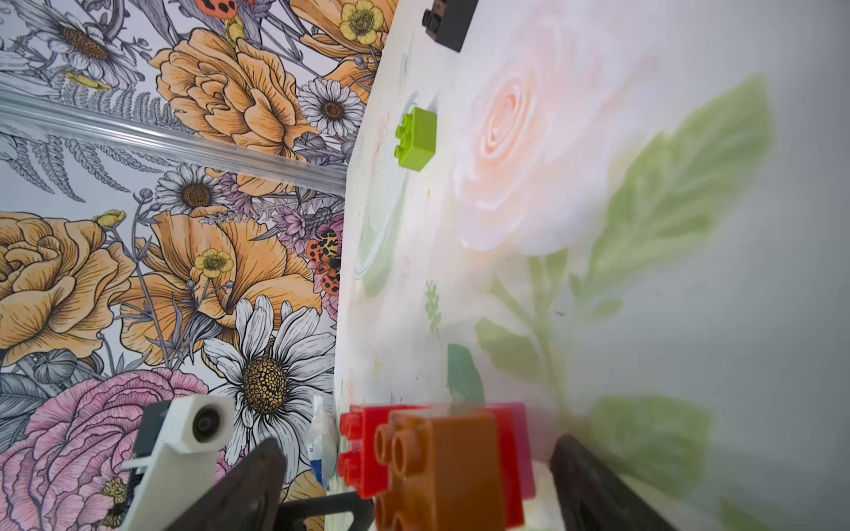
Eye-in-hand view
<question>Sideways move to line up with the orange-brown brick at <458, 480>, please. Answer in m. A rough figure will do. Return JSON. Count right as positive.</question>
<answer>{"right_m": 0.01}</answer>
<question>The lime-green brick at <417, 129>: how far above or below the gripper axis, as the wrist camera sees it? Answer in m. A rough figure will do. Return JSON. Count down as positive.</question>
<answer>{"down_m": -0.08}</answer>
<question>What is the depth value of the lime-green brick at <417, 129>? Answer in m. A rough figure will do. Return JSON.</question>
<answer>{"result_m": 0.23}</answer>
